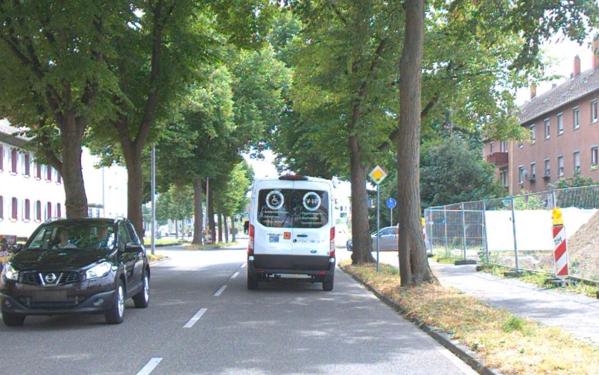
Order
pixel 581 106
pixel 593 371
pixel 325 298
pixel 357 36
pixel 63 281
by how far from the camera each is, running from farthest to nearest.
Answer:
pixel 581 106 > pixel 357 36 > pixel 325 298 > pixel 63 281 > pixel 593 371

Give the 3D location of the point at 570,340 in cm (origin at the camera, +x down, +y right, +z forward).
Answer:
(171, 320, 1058)

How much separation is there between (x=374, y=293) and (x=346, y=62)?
10072 mm

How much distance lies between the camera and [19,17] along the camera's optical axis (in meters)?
23.5

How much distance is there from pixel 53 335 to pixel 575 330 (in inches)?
279

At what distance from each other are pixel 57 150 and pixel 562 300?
53.4 feet

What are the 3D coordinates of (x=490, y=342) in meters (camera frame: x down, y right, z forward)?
(1.64, 2.11, 9.94)

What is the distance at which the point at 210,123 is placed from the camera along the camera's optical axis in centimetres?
5495

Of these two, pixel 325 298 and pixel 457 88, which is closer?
pixel 325 298

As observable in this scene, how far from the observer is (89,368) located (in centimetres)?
950

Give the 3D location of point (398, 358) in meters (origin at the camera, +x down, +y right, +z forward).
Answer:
(1.87, 1.13, 10.31)

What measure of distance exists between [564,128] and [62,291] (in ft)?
175

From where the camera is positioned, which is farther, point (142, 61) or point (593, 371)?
point (142, 61)

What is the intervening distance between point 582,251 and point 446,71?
7.87m

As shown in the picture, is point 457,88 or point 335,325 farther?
point 457,88

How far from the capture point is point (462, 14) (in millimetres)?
21191

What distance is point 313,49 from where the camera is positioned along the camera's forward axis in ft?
111

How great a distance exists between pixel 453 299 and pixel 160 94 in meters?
21.3

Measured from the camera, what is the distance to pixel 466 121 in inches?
1268

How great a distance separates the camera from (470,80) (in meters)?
29.6

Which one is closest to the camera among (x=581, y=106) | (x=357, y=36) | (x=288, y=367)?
(x=288, y=367)

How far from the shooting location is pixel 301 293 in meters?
20.0

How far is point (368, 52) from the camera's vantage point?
942 inches
